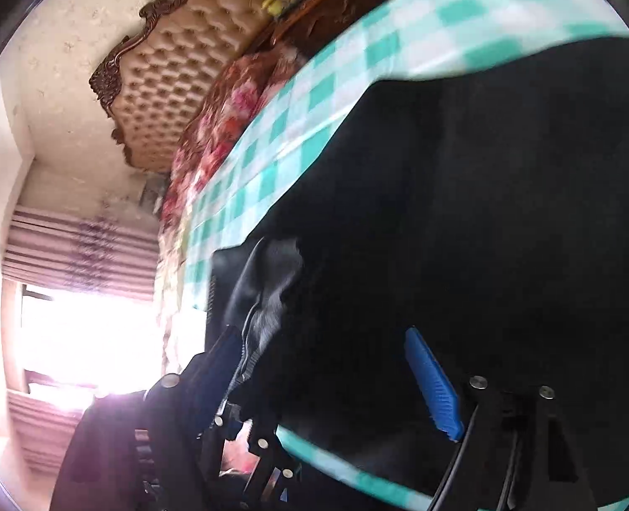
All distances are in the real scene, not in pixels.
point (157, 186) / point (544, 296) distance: 300.3 cm
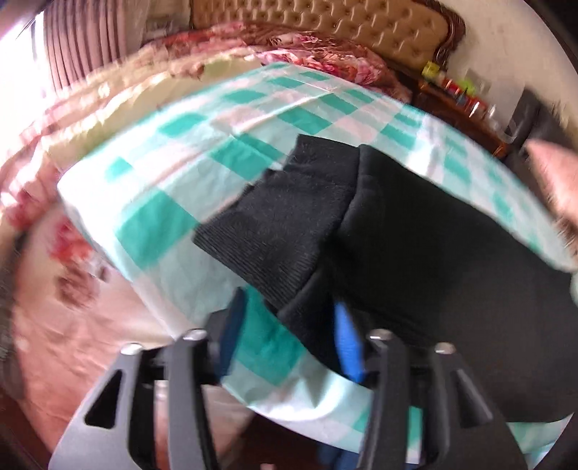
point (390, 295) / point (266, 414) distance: 12.4 cm
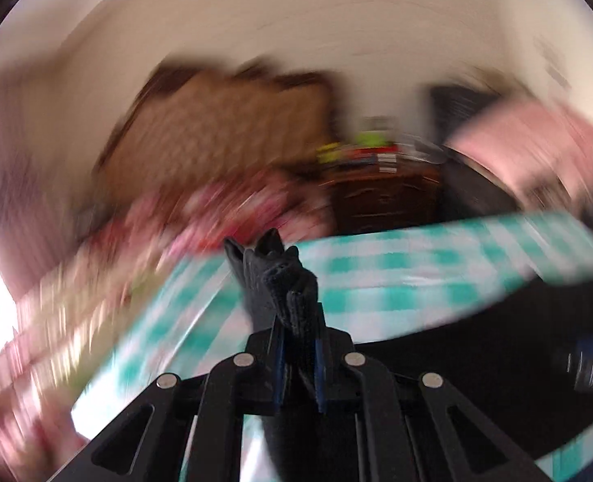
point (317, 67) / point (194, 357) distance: 154.7 cm
